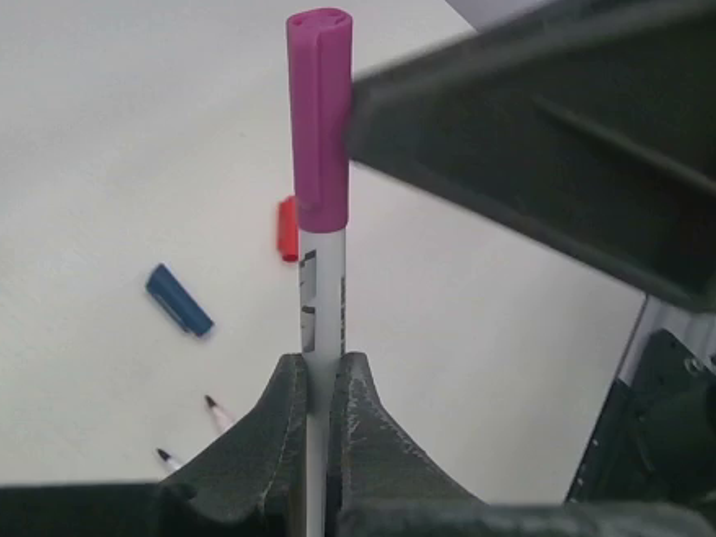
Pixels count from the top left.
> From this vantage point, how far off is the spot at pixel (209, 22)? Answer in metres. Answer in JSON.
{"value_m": 0.431}
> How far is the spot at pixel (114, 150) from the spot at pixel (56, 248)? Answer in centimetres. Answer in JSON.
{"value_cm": 7.0}
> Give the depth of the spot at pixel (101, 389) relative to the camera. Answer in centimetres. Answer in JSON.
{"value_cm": 29.2}
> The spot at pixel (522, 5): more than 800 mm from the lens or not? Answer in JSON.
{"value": false}
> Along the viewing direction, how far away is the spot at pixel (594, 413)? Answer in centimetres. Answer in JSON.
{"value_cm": 42.8}
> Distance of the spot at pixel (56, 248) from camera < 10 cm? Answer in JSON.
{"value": false}
